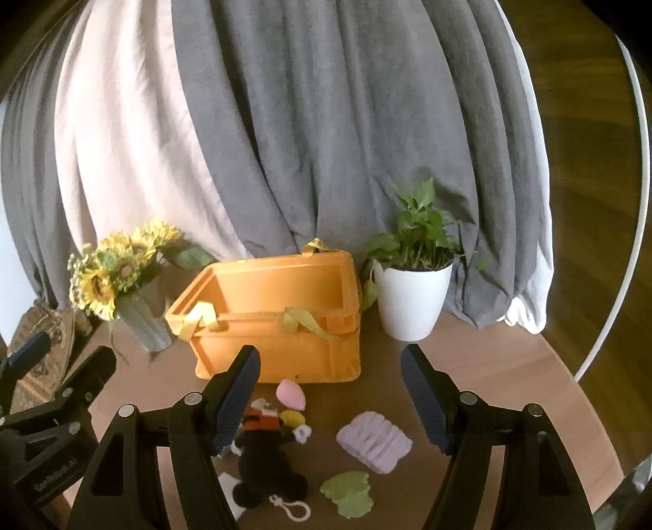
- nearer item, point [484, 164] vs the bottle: Bottle not visible
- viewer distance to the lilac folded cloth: 9 inches
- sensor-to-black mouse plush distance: 9 inches
